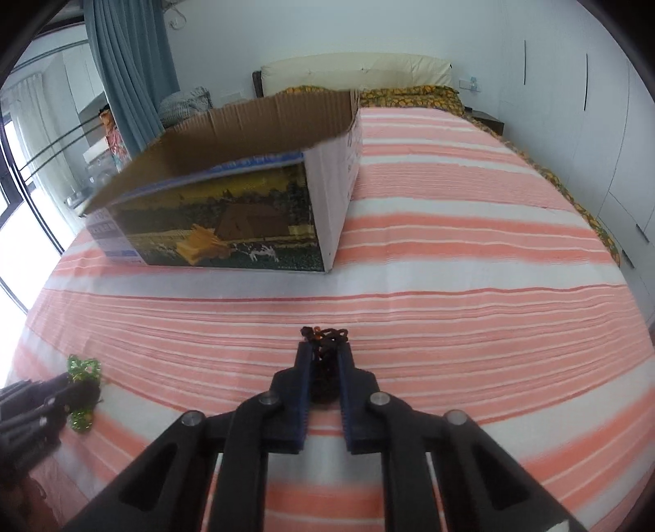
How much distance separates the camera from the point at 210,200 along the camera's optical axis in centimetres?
13.6

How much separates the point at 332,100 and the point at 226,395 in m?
0.30

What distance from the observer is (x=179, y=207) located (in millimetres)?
144

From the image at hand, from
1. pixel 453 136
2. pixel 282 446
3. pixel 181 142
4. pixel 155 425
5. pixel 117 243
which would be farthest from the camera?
pixel 453 136

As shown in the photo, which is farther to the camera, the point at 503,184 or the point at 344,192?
the point at 503,184

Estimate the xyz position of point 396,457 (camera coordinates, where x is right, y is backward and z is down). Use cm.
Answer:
(1.9, -5.3, 4.6)

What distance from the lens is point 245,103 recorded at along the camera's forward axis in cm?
24.7

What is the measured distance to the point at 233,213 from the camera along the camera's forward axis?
0.14 m

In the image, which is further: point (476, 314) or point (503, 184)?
point (503, 184)

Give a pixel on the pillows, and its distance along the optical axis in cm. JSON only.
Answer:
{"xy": [356, 70], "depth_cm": 149.4}

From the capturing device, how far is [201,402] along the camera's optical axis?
0.12 m

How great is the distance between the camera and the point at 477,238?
0.569 ft

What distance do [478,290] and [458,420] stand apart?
0.354 feet

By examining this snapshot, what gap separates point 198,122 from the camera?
268 millimetres

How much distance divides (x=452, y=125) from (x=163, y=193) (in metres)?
0.52

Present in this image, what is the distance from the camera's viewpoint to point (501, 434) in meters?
0.09

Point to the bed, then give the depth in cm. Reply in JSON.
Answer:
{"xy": [471, 287], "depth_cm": 14.7}

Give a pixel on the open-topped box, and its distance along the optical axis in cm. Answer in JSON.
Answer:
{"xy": [229, 213], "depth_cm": 14.3}

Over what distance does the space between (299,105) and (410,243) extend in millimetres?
214

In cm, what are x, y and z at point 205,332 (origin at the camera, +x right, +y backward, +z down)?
(-8.0, -15.5, 3.3)
